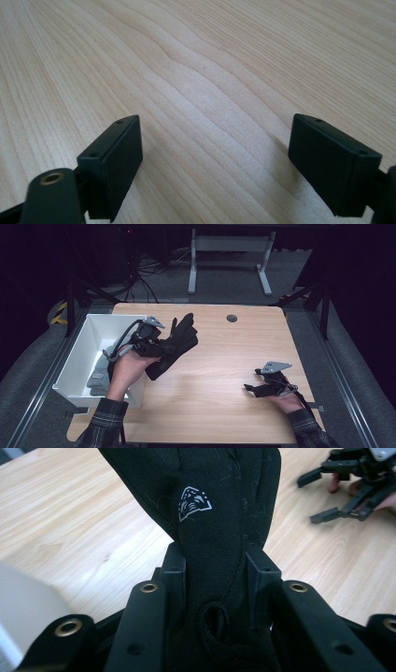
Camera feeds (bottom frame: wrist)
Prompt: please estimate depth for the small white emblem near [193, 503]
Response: Roughly 97 mm from the viewpoint.

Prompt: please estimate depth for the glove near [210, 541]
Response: Roughly 94 mm from the viewpoint.

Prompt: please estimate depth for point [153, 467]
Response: Roughly 100 mm from the viewpoint.

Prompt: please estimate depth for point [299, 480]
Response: Roughly 357 mm from the viewpoint.

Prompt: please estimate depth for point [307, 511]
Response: Roughly 358 mm from the viewpoint.

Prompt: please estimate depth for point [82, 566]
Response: Roughly 277 mm from the viewpoint.

